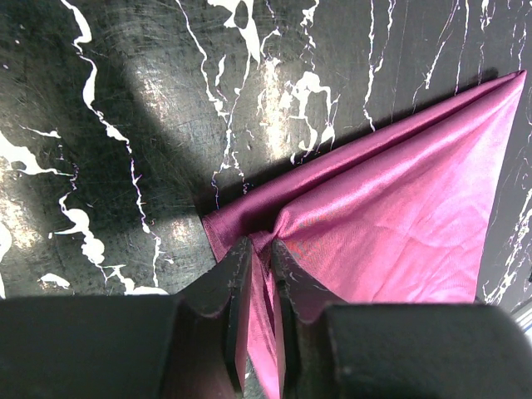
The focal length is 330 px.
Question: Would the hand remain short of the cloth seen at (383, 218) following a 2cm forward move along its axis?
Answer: yes

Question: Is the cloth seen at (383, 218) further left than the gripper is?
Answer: no

